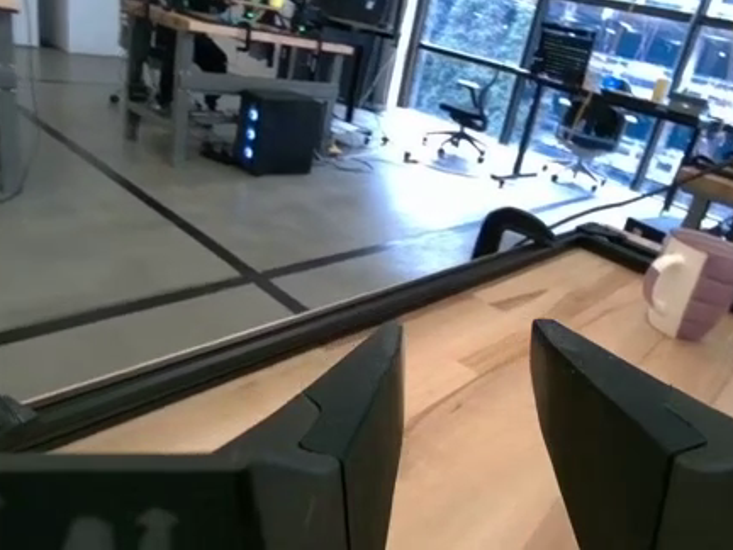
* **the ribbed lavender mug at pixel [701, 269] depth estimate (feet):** 1.8
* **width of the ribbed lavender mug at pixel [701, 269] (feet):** 0.3
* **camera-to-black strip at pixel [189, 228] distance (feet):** 8.0
